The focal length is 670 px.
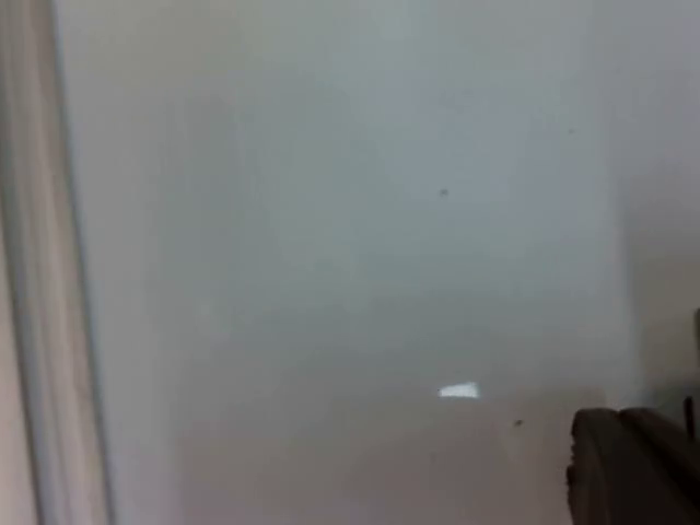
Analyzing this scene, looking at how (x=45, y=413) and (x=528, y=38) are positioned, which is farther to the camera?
(x=528, y=38)

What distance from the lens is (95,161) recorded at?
0.384ft

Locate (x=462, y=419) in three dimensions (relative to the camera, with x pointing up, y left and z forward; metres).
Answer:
(-0.027, -0.020, 0.126)

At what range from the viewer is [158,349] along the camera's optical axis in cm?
11.7

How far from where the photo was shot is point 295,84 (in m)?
0.12

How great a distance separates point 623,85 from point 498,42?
0.03 m

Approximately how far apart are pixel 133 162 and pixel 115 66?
0.056 ft

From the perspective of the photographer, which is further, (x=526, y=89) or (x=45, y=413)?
(x=526, y=89)

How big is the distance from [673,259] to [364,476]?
76 mm

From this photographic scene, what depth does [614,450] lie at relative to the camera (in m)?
0.10

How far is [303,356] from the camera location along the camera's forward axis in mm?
122

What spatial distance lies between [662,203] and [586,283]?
2.4cm

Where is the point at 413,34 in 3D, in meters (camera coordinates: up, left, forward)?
(0.046, -0.011, 0.130)

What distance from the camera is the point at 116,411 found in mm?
115

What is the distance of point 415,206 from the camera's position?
12.8 cm

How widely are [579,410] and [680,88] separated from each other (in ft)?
0.23

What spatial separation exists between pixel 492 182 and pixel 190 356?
0.07 metres

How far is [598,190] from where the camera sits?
13.5 cm

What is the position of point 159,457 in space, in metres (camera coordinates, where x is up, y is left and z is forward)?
(-0.031, 0.033, 0.116)

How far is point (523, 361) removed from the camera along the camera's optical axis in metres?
0.13
